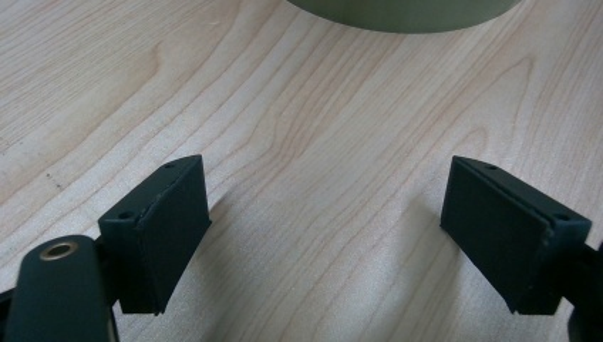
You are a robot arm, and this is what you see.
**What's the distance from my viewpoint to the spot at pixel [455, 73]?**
About 13.1cm

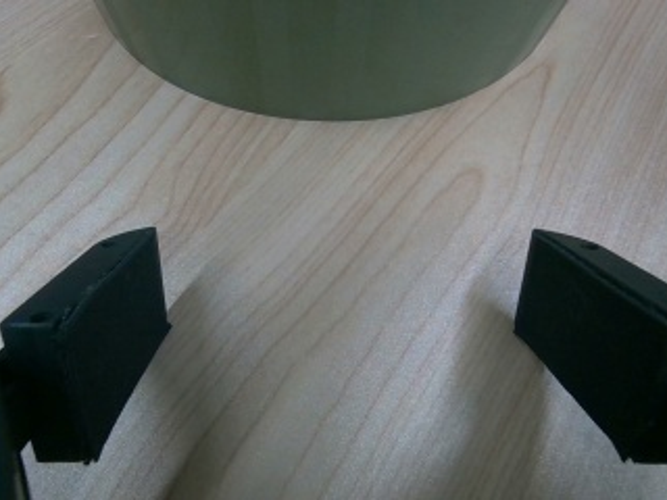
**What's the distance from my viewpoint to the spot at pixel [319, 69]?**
About 11.1cm

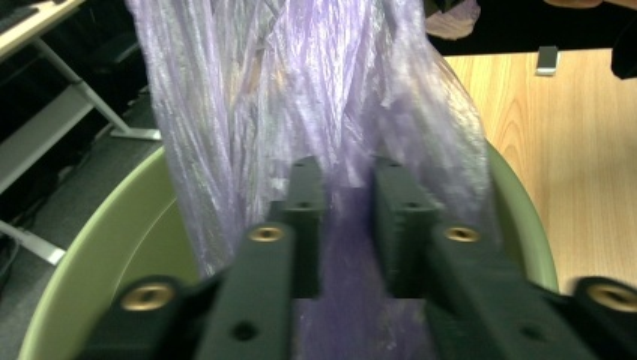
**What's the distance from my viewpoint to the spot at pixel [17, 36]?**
About 121.2cm

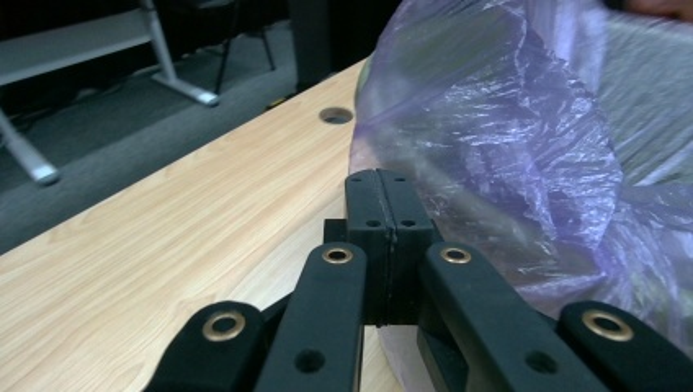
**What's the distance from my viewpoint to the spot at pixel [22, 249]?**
About 32.2cm

